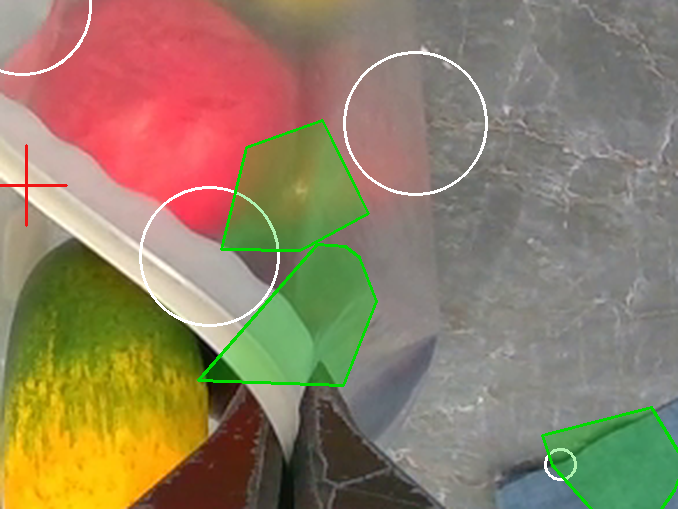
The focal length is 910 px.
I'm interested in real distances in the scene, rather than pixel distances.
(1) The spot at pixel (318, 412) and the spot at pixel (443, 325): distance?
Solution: 26.9 cm
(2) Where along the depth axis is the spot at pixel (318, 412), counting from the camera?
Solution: 11.8 cm
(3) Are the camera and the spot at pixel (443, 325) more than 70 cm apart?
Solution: no
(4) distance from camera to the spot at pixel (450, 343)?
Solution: 38.6 cm
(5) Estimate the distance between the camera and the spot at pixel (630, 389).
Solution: 40.2 cm
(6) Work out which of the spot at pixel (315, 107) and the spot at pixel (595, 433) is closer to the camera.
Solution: the spot at pixel (315, 107)
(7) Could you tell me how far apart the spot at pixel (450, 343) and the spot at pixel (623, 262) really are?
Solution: 8.1 cm
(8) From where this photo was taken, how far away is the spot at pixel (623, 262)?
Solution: 38.6 cm
